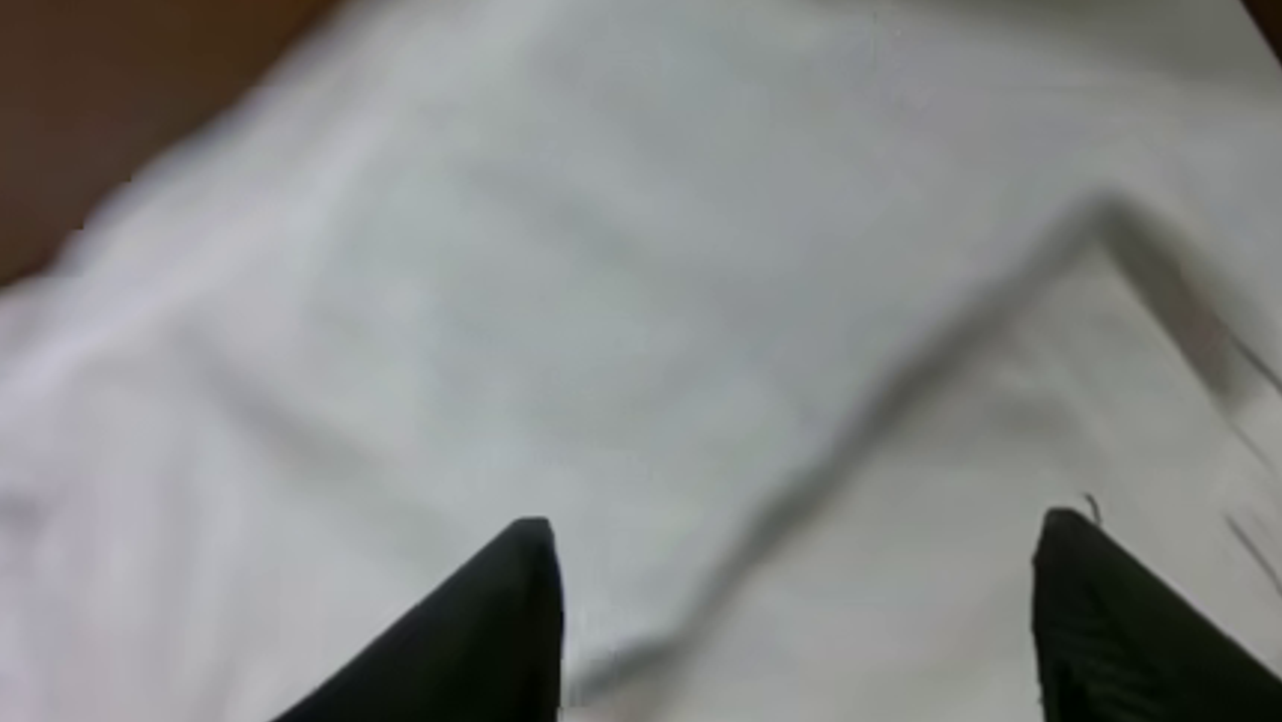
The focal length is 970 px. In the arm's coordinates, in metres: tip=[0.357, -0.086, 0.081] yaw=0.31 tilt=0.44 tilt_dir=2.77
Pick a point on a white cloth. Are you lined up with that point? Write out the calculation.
White cloth: at (809, 28)
Going straight down, the gripper lands at: (965, 350)
Gap right in the image ~ -0.031 m
Gap up in the image ~ 0.059 m
Image right, in the arm's axes = (cos(yaw), sin(yaw)) = (cos(0.31), sin(0.31)) = (0.952, 0.305)
Image up, in the arm's axes = (-sin(yaw), cos(yaw)) = (-0.305, 0.952)
Move = gap right * image right + gap up * image up = -0.031 * (0.952, 0.305) + 0.059 * (-0.305, 0.952) = (-0.048, 0.047) m
New position = tip + move = (0.357, -0.086) + (-0.048, 0.047) = (0.309, -0.039) m
Distance to move = sqrt((-0.048)**2 + 0.047**2) = 0.067 m
Lined up (within 0.02 m)? 0.067 >= 0.02, so no
